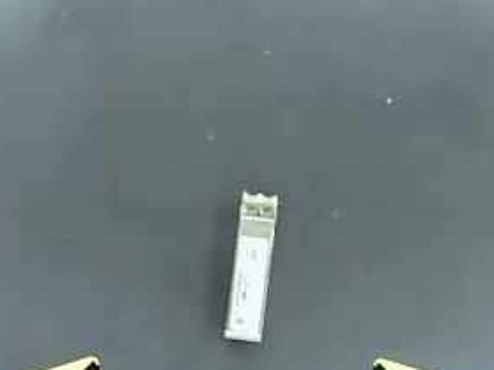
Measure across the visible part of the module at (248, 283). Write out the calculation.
Physical size ≈ 5.7 cm
Edges: (242, 341), (260, 193)
Size in the image = √((260 − 242)² + (341 − 193)²) = 149 px
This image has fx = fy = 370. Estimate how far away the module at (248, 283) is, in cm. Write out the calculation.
Distance = focal length × physical size / size in the image = 370 × 5.7 / 149 = 14.2 cm
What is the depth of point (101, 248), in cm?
15.1
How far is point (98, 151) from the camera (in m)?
0.159
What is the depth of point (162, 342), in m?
0.142
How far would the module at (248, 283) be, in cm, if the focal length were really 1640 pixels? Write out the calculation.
Distance = focal length × physical size / size in the image = 1640 × 5.7 / 149 = 62.7 cm
